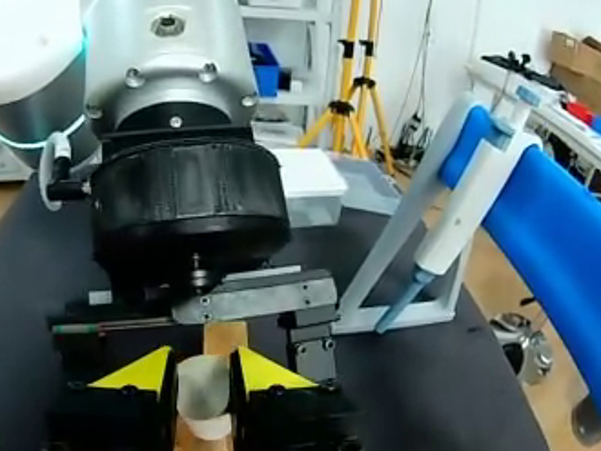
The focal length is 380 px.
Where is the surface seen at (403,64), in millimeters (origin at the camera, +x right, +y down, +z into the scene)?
(730, -1038, 2342)

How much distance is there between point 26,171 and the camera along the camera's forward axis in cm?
168.7

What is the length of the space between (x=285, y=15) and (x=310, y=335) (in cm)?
165.8

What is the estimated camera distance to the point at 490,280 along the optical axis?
1.72m

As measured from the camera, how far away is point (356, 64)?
2168 millimetres

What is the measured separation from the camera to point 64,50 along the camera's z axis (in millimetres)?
188

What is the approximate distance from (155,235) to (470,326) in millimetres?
457

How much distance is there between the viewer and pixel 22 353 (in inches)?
12.44

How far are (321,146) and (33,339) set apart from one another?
181.2 cm

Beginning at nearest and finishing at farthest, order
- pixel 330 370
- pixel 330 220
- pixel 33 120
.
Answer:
pixel 330 370, pixel 33 120, pixel 330 220

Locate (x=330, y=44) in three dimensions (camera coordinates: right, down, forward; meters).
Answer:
(0.177, -0.845, 1.682)

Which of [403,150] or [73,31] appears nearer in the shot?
[73,31]

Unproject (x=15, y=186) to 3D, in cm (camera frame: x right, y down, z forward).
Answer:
(-163.4, -22.5, 177.4)

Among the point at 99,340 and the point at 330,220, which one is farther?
the point at 330,220

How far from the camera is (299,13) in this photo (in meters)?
1.53

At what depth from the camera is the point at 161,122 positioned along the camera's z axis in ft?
0.54

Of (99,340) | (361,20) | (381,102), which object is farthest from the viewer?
(381,102)

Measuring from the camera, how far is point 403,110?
8.366ft

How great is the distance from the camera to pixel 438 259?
26.6 centimetres

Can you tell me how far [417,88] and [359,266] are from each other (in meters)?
2.32

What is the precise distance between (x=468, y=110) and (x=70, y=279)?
47.6 cm

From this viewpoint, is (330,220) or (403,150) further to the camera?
(403,150)

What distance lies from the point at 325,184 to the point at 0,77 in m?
0.44
